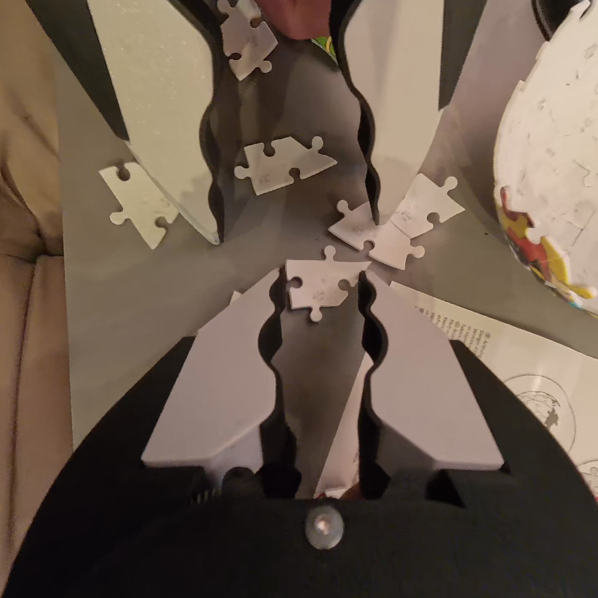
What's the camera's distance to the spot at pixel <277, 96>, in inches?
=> 6.3
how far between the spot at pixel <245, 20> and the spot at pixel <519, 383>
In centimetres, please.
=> 22.2
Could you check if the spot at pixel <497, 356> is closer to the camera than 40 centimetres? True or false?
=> True.
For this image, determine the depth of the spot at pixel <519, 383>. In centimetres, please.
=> 15.1
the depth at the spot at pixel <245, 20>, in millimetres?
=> 160
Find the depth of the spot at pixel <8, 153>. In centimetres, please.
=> 19.7
